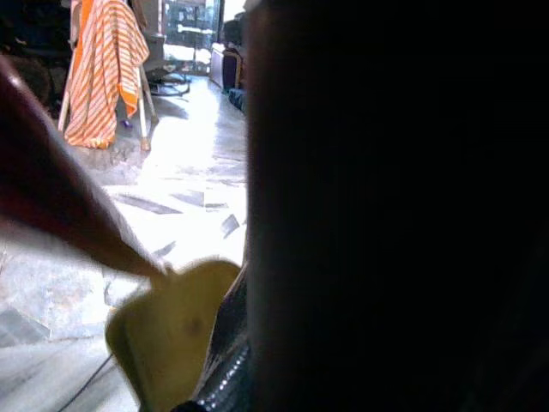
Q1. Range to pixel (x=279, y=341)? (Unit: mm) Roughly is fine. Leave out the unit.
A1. 65

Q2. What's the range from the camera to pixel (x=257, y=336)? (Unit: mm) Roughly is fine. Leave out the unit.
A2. 68

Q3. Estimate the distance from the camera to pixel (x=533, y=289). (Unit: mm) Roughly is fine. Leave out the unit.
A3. 55

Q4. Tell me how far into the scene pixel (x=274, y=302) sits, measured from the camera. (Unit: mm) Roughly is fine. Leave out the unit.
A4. 65

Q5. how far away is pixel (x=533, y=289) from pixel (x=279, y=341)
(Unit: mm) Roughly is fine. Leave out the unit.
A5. 43

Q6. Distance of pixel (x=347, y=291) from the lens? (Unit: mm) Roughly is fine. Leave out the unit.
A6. 61

